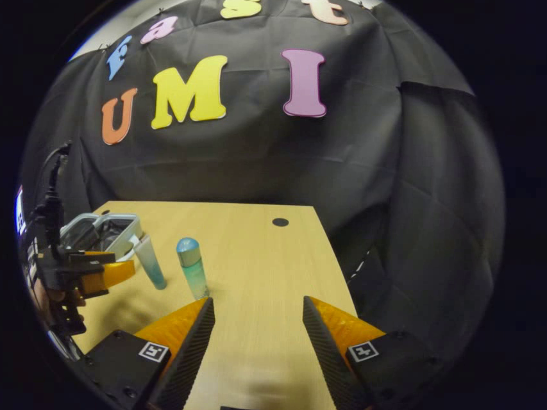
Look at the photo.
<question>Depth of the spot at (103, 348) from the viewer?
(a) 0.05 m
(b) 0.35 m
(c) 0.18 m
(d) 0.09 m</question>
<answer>a</answer>
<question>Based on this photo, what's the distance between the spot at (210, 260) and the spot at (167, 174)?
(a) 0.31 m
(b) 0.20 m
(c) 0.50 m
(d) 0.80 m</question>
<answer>c</answer>
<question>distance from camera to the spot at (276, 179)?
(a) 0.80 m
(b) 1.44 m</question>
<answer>a</answer>
